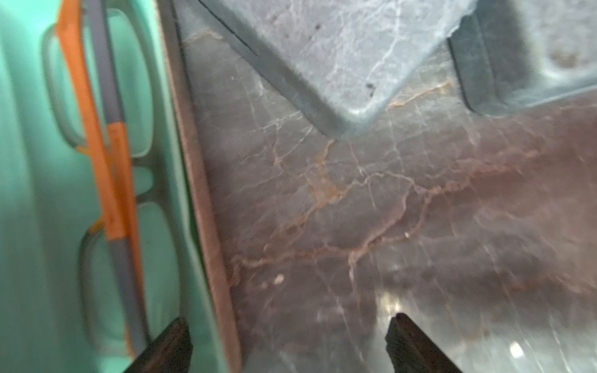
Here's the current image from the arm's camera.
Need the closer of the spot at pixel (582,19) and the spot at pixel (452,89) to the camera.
spot at pixel (582,19)
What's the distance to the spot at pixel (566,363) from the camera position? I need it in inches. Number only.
4.4
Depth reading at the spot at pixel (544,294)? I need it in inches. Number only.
4.4
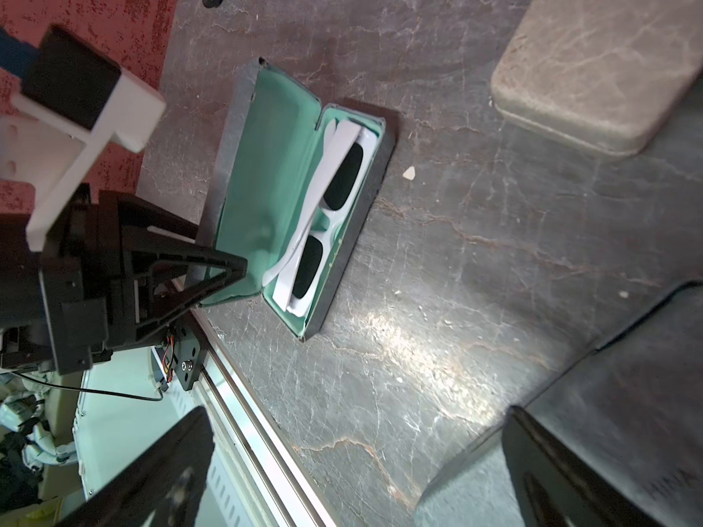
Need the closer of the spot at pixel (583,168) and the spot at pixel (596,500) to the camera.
spot at pixel (596,500)
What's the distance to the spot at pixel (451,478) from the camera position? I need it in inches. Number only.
5.8
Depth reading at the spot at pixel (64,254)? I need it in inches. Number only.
5.7
